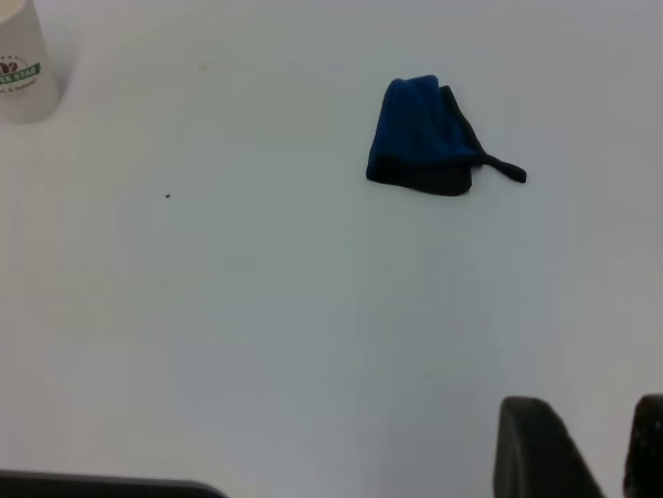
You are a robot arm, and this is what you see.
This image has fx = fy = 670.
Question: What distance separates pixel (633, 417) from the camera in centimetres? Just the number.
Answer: 49

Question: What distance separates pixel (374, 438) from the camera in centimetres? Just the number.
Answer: 48

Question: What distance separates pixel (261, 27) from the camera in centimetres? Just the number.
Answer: 72

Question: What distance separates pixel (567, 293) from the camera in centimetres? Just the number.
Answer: 55

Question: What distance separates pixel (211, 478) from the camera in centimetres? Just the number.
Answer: 47

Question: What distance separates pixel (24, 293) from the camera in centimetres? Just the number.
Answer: 54

